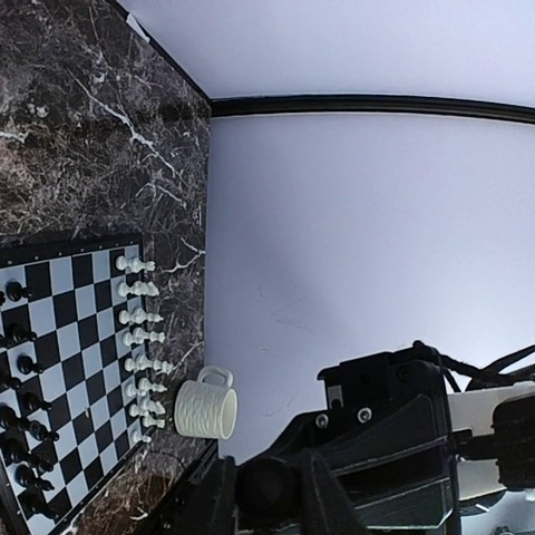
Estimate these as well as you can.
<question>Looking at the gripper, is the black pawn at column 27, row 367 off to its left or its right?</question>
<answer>Left.</answer>
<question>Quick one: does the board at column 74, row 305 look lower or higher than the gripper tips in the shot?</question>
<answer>Higher.</answer>
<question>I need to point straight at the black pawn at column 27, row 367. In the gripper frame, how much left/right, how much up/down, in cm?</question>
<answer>Left 19.4 centimetres, then down 9.5 centimetres.</answer>
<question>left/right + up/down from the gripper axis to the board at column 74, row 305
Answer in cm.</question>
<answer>Left 18.3 centimetres, then down 8.4 centimetres.</answer>
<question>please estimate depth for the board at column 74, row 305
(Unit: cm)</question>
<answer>34.0 centimetres.</answer>
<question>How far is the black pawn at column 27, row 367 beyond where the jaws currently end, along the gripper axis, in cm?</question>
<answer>14.8 centimetres.</answer>
